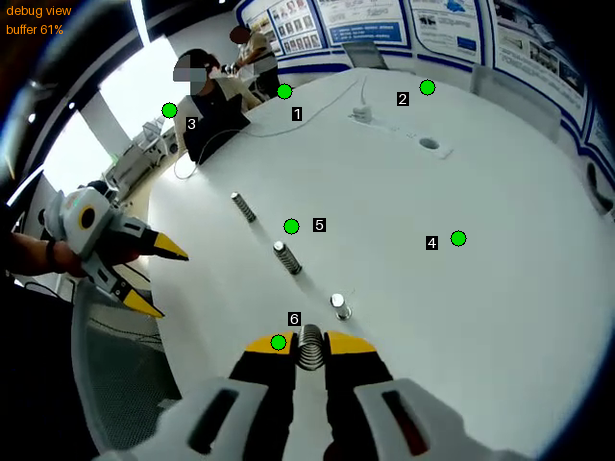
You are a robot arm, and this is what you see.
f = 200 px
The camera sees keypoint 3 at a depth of 2.629 metres.
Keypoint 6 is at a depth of 0.092 metres.
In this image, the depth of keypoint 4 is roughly 0.208 metres.
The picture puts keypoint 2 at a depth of 0.501 metres.
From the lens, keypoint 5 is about 0.285 metres away.
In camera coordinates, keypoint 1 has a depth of 2.059 metres.
